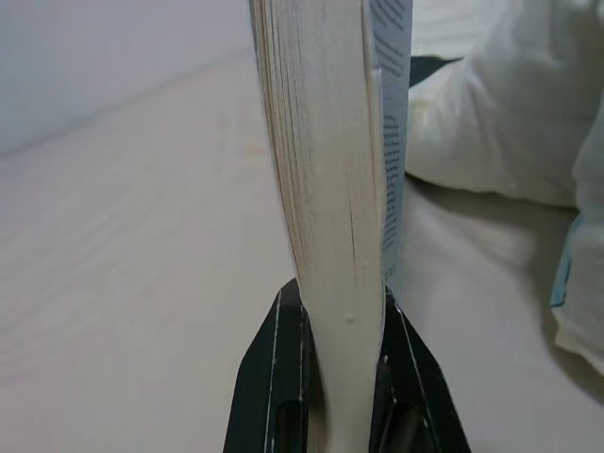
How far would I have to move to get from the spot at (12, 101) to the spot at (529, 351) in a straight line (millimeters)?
Roughly 1054 millimeters.
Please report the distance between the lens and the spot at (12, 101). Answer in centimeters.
Roughly 84.2 centimeters.
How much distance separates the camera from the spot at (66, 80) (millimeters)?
Roughly 834 millimeters.
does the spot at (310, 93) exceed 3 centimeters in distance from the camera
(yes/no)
Yes.
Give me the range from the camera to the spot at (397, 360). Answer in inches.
Roughly 2.7 inches.
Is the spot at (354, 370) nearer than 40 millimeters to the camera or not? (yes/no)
No.
